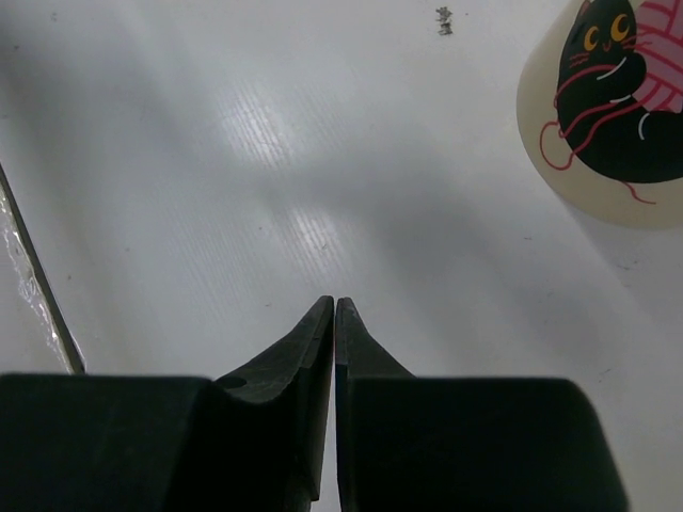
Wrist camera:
Point [359, 237] sits 13 inches from the camera.
The estimated depth of point [96, 298] from the camera is 12 inches.
The z-distance from the camera to point [300, 285] is 13 inches.
Point [618, 213] appears at a camera distance of 12 inches.
